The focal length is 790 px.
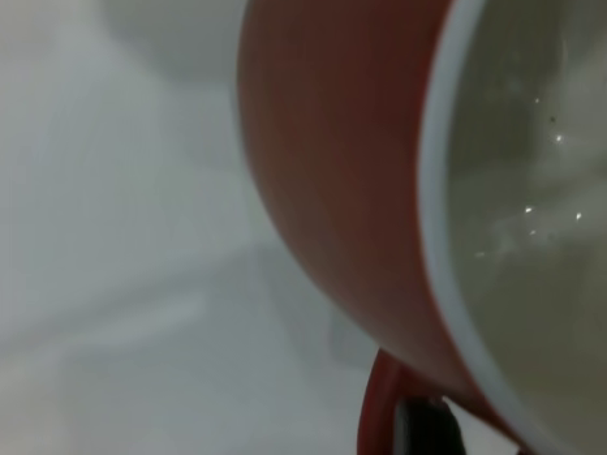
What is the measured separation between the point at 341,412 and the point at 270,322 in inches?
1.10

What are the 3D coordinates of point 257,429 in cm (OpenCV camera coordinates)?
(-1.0, 4.4, 17.3)

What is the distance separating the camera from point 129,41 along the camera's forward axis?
0.472ft

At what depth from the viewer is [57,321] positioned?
15.7cm

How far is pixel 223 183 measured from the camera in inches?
6.11

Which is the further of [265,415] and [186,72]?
[265,415]

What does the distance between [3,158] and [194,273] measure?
0.140 ft

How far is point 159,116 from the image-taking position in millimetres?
149

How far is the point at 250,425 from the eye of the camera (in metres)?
0.172

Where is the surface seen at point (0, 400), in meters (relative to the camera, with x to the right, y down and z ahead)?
(-0.061, 0.035, 0.159)

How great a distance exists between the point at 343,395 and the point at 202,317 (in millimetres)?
37

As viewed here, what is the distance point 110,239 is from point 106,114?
25mm

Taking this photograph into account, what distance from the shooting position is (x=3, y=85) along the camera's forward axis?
0.142 meters

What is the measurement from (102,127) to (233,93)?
26 millimetres

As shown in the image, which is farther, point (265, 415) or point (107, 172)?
point (265, 415)

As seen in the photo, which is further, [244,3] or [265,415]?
[265,415]

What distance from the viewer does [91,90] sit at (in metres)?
0.145

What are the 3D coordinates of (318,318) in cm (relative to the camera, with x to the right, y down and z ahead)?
(0.3, 1.9, 16.8)

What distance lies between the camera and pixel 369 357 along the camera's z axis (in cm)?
17.3

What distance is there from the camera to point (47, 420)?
16.2 cm

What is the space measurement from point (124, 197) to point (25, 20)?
0.036 meters
